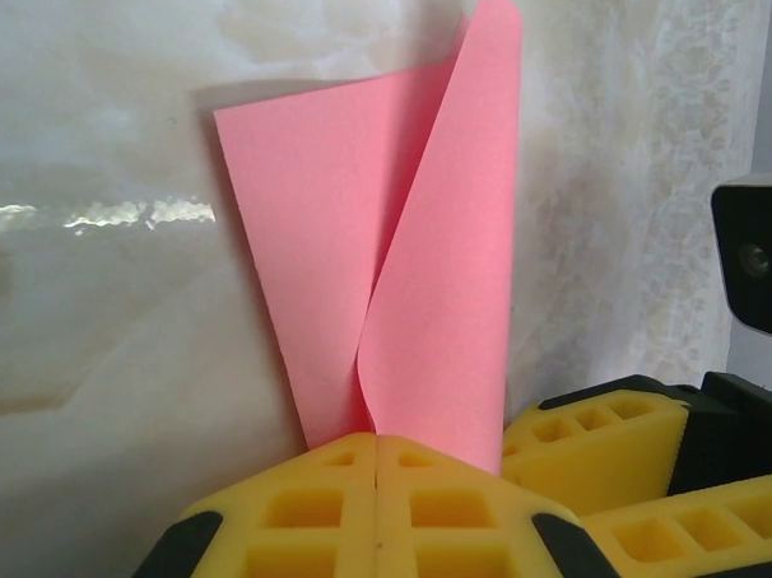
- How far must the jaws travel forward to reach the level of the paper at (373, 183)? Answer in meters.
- 0.019 meters
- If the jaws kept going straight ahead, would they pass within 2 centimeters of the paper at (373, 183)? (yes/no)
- no
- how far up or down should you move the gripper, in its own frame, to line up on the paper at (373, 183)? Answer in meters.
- up by 0.047 meters
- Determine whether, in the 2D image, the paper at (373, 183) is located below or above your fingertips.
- above
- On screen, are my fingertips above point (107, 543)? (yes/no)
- yes
